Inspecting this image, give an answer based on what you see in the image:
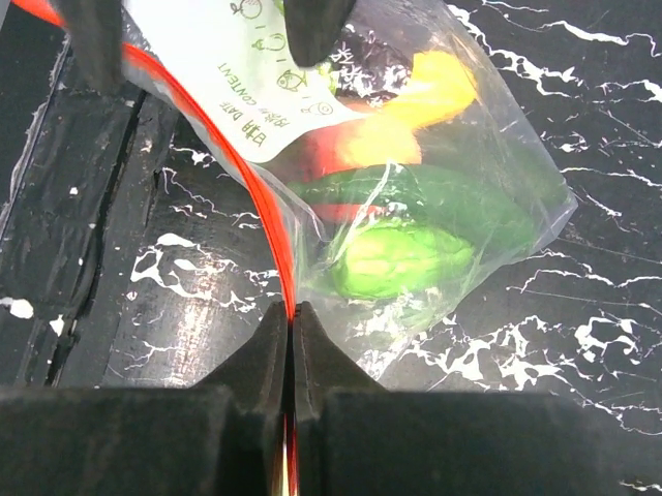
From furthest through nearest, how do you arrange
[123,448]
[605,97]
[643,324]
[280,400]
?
[605,97] → [643,324] → [280,400] → [123,448]

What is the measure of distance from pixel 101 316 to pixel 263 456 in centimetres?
29.8

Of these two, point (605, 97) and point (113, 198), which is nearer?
point (113, 198)

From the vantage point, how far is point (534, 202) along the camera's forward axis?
0.327 meters

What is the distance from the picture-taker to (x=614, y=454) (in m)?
0.307

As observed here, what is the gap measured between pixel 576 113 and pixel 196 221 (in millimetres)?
289

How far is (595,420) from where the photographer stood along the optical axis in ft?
1.016

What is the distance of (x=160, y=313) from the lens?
0.302 meters

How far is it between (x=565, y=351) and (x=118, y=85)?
31.7cm

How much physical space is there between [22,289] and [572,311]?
38.5 cm

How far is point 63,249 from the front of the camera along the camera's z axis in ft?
1.006

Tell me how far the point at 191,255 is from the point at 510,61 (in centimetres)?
27.6

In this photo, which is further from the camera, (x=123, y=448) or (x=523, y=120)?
(x=523, y=120)

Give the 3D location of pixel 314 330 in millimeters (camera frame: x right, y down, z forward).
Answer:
(-4, 21, 115)

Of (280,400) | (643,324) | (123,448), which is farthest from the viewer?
(643,324)

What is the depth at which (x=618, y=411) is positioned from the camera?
1.021 feet

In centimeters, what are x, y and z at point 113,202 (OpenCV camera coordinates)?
(-15.9, -3.4, 31.6)

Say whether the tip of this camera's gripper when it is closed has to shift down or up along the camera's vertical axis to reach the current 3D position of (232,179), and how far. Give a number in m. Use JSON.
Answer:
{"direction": "up", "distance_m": 0.070}

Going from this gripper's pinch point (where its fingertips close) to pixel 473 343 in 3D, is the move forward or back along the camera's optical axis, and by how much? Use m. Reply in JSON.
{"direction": "forward", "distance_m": 0.164}

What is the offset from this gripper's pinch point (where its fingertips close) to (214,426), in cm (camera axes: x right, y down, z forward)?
(0.4, -0.6, -11.4)

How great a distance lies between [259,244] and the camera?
1.028 feet

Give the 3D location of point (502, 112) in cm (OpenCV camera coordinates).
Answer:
(12.5, -10.0, 33.9)

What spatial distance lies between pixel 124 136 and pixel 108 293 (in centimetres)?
11.7

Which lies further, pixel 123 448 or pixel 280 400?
pixel 280 400

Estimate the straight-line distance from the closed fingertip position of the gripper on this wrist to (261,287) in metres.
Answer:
0.164

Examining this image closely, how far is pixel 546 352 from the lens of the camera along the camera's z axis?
12.38 inches

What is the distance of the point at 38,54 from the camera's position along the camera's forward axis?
1.061ft
